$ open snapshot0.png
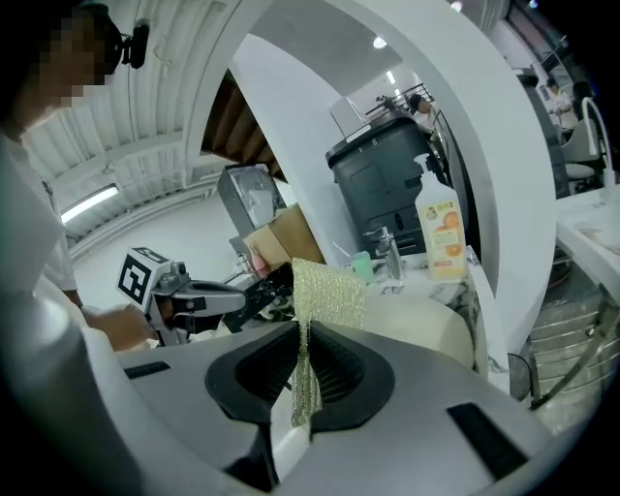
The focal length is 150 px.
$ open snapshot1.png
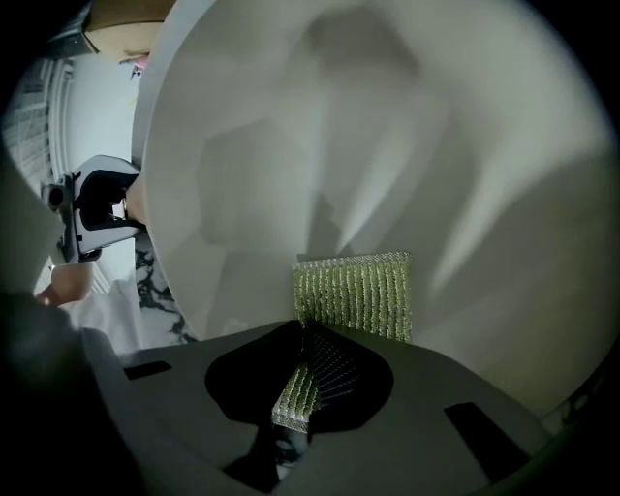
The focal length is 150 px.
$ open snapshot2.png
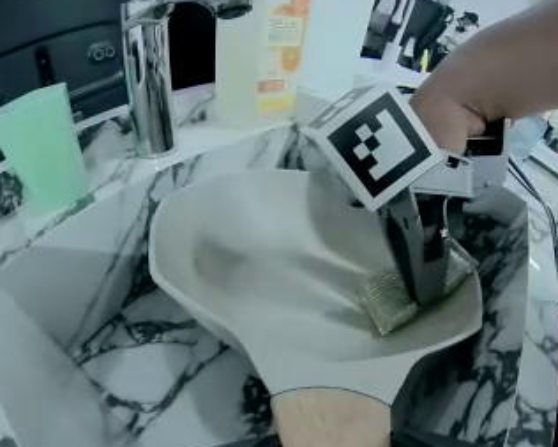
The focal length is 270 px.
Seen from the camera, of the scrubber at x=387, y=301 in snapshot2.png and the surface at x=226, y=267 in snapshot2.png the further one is the surface at x=226, y=267 in snapshot2.png.
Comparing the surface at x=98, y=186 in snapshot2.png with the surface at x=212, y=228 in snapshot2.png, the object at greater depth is the surface at x=212, y=228 in snapshot2.png.
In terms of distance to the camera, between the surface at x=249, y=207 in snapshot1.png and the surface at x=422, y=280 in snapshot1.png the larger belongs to the surface at x=249, y=207 in snapshot1.png.
